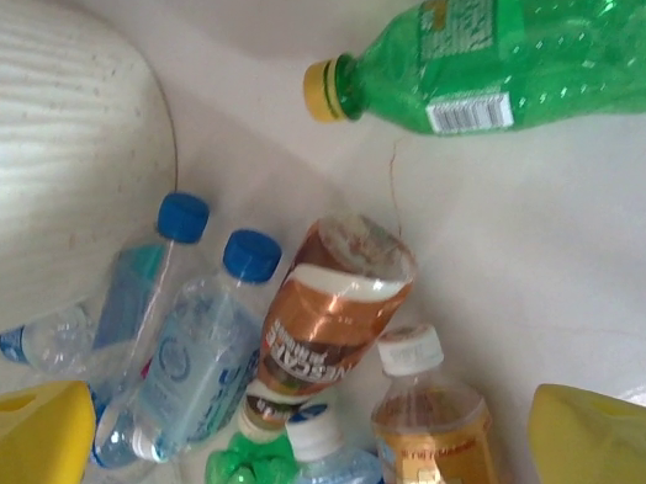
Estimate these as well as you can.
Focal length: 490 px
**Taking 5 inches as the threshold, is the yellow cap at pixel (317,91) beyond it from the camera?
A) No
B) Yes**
B) Yes

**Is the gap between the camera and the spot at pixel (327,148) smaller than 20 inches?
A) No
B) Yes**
B) Yes

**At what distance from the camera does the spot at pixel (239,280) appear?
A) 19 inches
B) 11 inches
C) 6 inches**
B) 11 inches

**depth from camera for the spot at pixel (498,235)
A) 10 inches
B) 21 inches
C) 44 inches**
A) 10 inches

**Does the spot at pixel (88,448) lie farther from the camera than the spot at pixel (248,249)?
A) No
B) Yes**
A) No

